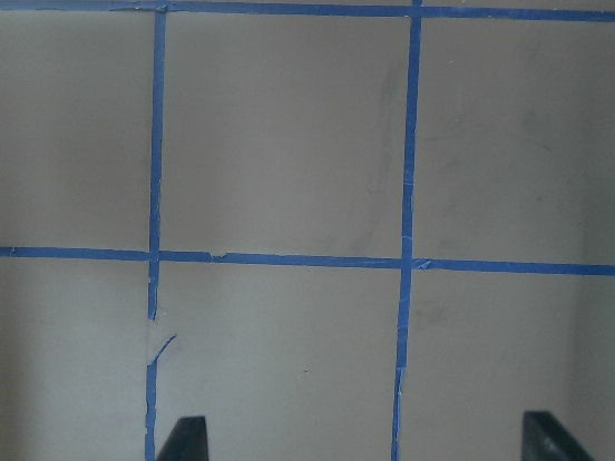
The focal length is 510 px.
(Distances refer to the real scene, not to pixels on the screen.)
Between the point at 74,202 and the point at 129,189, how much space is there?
0.057 m

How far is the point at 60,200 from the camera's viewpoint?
513mm

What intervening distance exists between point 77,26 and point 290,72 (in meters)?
0.209

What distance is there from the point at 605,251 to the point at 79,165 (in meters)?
0.515

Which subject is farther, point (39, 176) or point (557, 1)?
point (39, 176)

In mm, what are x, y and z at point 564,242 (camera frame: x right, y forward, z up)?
(247, 485, -11)

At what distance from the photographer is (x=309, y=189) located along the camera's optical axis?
1.633ft

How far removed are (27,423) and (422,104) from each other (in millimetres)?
505

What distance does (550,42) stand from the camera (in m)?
0.477

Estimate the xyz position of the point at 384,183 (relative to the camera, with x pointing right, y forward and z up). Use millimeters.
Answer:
(74, 493, 46)

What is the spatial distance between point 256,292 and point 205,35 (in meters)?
0.251

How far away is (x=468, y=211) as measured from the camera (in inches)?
19.28

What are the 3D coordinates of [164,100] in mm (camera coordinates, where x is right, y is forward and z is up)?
(-137, 501, 125)

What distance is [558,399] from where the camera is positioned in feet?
1.616

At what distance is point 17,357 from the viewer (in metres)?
0.523

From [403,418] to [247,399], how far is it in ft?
0.509

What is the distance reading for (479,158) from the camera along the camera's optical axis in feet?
1.597

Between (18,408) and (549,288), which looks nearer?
(549,288)

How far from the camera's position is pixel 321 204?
49.8 centimetres

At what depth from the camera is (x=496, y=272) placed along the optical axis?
0.491 meters
